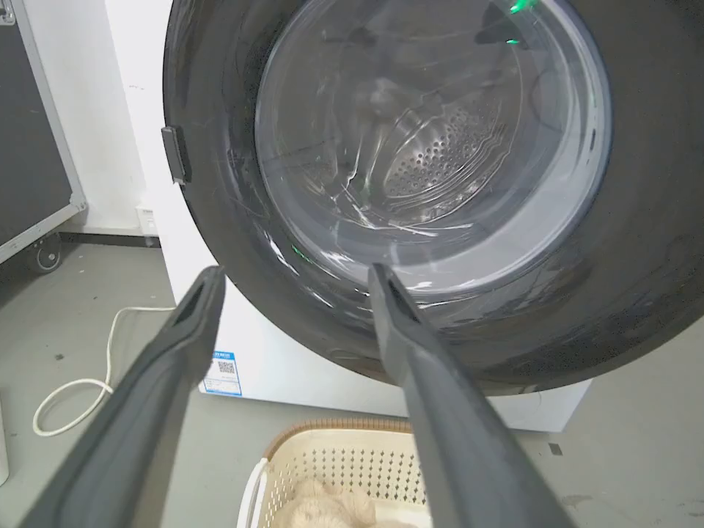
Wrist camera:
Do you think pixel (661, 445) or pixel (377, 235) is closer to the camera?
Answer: pixel (377, 235)
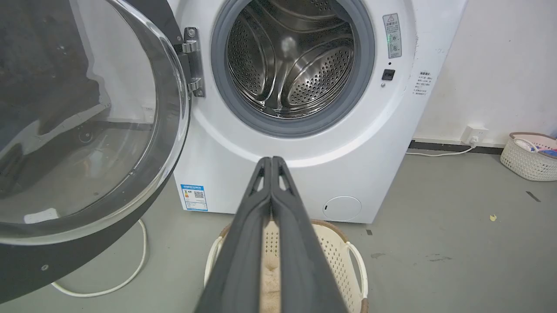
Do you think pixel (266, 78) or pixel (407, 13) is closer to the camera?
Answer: pixel (407, 13)
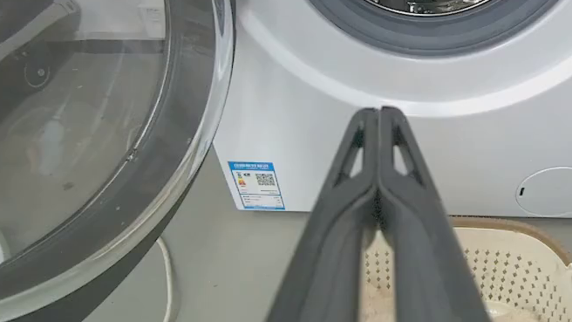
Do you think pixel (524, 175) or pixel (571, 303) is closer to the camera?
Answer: pixel (571, 303)
